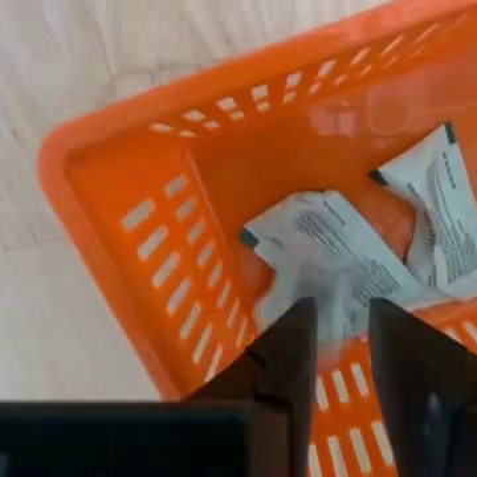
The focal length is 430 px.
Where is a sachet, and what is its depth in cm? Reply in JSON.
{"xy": [325, 255], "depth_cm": 13.8}
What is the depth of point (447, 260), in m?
0.143
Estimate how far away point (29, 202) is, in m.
0.132
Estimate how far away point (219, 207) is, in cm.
13.7
